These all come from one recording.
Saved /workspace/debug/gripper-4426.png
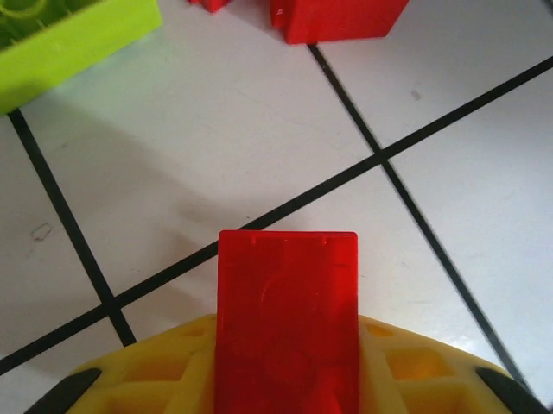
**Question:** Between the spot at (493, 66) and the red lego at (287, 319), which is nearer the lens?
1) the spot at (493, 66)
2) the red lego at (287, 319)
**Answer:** 2

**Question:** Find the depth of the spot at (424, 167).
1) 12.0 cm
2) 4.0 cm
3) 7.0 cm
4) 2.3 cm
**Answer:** 1

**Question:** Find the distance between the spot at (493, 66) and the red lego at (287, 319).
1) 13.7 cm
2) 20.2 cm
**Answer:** 1

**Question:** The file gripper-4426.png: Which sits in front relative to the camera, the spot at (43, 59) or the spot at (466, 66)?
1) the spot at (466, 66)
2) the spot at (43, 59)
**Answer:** 2

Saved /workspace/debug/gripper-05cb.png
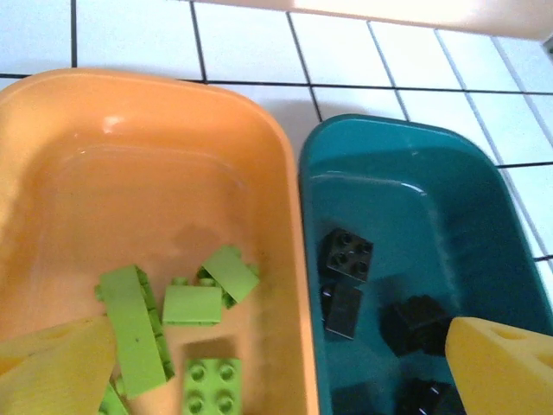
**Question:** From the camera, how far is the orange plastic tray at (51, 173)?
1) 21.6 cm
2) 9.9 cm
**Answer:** 1

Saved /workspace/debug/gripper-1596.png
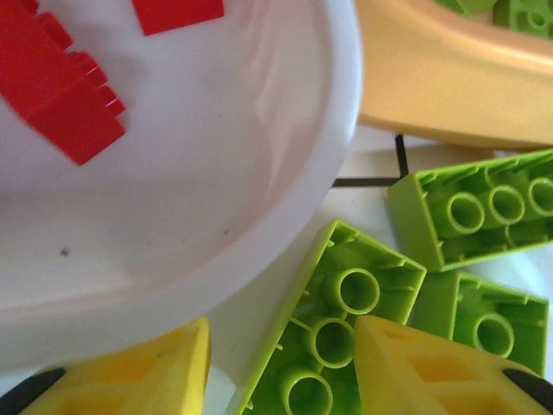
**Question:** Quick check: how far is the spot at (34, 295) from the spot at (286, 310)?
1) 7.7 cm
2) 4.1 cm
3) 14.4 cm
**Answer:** 1

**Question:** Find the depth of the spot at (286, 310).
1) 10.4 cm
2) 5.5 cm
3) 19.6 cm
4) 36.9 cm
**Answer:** 1

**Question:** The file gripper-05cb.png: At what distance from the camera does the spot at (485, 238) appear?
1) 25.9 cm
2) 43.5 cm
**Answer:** 1

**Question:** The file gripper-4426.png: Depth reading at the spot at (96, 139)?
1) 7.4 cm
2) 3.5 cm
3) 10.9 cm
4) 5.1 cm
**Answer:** 3

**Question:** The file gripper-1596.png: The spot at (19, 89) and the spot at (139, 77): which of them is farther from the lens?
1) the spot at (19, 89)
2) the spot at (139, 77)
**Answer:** 2

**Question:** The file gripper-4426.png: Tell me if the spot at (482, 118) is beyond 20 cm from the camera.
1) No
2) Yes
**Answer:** 1

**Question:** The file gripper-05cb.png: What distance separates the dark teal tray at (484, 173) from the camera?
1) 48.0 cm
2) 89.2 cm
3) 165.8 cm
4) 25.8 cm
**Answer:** 4

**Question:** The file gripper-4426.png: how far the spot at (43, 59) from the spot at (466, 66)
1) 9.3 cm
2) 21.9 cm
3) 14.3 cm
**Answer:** 3

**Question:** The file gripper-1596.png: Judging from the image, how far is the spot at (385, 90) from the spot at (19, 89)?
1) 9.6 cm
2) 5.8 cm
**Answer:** 1

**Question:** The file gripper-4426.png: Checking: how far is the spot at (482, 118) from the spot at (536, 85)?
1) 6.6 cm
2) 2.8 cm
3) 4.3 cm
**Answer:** 2

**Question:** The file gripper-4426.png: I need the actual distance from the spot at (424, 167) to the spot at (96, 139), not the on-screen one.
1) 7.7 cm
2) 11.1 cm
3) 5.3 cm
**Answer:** 2

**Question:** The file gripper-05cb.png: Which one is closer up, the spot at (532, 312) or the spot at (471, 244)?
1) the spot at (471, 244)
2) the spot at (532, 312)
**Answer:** 2

